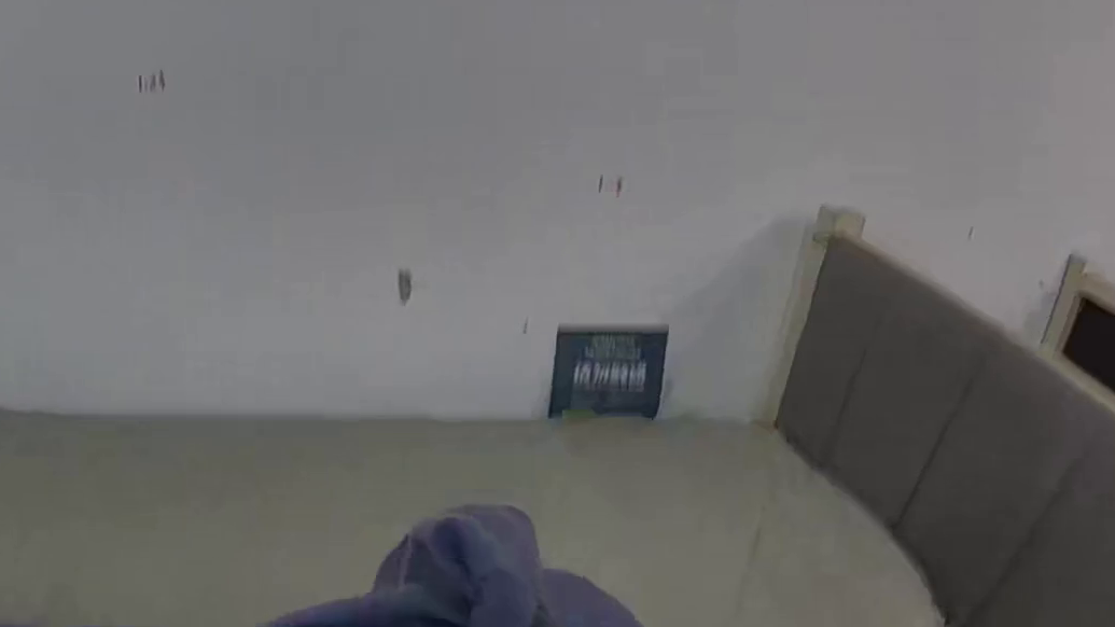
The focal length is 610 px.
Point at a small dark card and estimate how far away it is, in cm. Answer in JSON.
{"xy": [608, 371], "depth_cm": 92.6}
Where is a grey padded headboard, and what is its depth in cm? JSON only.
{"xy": [1009, 498], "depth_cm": 44.2}
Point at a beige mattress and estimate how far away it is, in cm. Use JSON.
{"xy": [744, 595], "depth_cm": 56.7}
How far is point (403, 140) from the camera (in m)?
0.737
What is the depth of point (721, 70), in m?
0.742
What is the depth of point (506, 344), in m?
0.885
